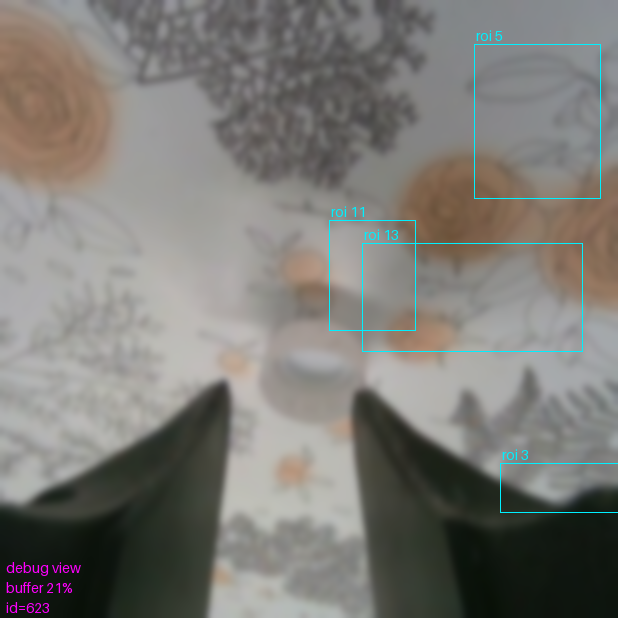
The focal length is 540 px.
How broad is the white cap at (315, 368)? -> 1.2 inches
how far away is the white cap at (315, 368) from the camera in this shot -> 6.2 inches
